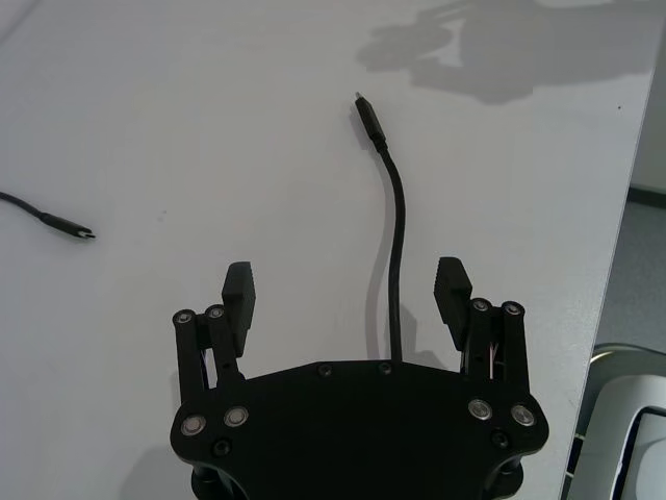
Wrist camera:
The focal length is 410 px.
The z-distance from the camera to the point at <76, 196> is 0.30 metres.
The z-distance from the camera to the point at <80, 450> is 0.22 metres.
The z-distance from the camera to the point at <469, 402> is 0.11 metres.
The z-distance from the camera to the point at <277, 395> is 0.11 metres.
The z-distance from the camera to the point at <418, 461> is 0.10 metres.
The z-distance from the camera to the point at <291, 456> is 0.10 metres.
